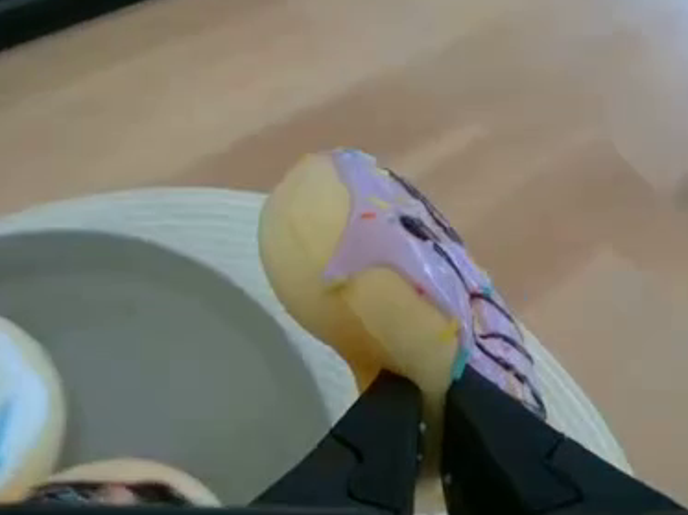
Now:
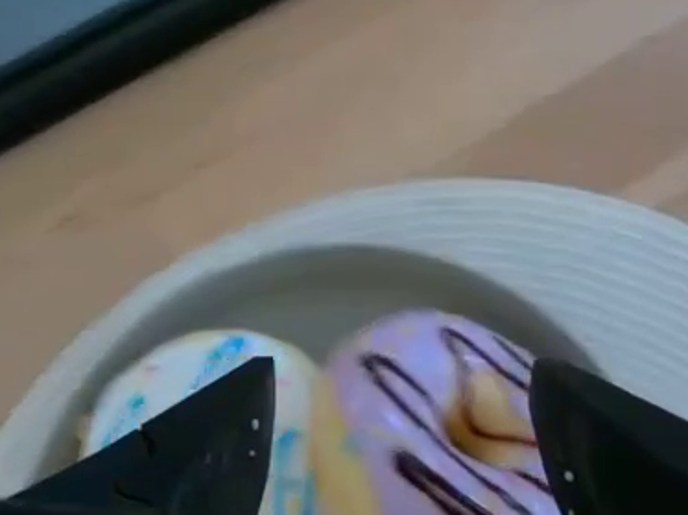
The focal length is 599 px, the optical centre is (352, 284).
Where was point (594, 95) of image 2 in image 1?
[301, 131]
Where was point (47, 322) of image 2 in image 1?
out of view
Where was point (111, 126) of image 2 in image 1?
out of view
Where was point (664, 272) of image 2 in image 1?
hidden
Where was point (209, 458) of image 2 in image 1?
on the gripper
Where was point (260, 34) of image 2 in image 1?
[8, 63]
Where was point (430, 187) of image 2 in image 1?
[156, 196]
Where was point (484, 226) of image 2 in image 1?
[201, 228]
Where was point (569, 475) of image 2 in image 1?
on the gripper
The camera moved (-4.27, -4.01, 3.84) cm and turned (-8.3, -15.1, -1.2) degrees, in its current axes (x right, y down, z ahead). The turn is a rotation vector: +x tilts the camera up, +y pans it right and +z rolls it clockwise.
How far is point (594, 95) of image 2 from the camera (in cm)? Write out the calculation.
Same point in image 1: (301, 131)
Lens distortion: small
Corrected for the turn = (301, 131) rotated by (8.3, 15.1, 1.2) degrees = (466, 32)
Disparity in x = 466 - 594 = -128 px
Pixels from centre = 466 - 352 = 114 px
Depth = (focal length * move right - pixels from centre * move ahead) / disparity = (599 * (-4.27) - 114 * 3.84) / (-128) = (-2557.73 - 437.76) / (-128) = -2995.49 / (-128) = 23.4 cm
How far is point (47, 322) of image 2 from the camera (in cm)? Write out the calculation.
Same point in image 1: out of view, so can't triangulate
Depth by eye: about 21.0 cm
